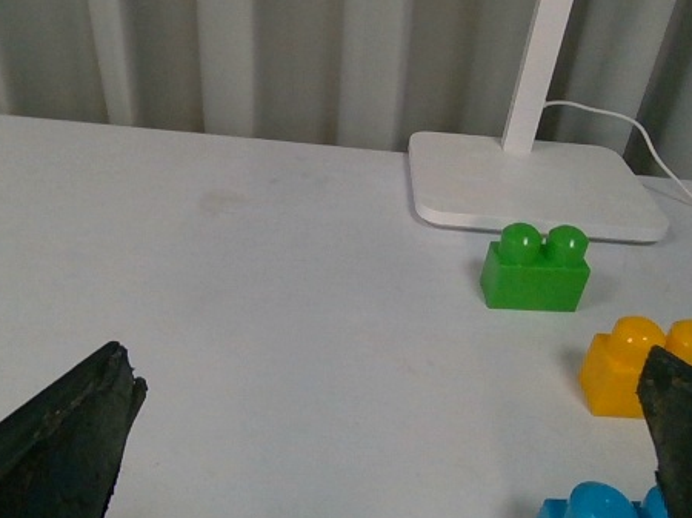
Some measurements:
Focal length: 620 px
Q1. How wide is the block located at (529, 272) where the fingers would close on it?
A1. Just about 7.3 cm.

